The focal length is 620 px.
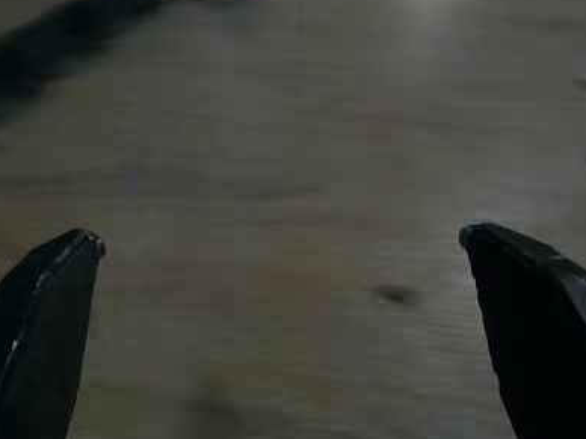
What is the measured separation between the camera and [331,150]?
0.942ft

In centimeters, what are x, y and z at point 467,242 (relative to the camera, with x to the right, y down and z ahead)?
(3.1, 0.4, 11.6)

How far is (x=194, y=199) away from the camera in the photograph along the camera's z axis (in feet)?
0.838

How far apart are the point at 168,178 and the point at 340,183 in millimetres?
74

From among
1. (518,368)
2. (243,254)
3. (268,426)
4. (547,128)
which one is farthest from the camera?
(547,128)

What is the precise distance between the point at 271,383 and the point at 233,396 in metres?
0.012

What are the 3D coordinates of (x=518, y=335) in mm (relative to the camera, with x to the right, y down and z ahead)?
(32, 16, 93)

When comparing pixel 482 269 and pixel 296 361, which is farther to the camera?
pixel 296 361

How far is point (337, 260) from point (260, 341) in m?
0.047

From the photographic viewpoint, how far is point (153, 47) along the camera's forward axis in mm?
349

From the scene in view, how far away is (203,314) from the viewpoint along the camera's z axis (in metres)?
0.213

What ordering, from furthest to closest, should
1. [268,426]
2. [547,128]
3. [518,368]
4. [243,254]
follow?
[547,128] > [243,254] > [268,426] > [518,368]

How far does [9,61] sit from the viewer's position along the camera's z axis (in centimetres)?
29.1

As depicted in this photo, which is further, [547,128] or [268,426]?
[547,128]

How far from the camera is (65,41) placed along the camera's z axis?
1.046 ft

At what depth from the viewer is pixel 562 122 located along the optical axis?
31.5cm

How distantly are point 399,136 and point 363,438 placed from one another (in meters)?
0.154

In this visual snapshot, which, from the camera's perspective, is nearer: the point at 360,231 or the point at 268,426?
the point at 268,426

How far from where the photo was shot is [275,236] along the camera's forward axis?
0.243 m

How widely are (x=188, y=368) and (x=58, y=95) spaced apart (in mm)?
176

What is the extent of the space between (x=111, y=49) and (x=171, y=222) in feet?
0.497

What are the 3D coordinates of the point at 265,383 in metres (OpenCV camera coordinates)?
(-0.009, 0.051, 0.197)

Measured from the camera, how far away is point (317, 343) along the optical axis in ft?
0.687
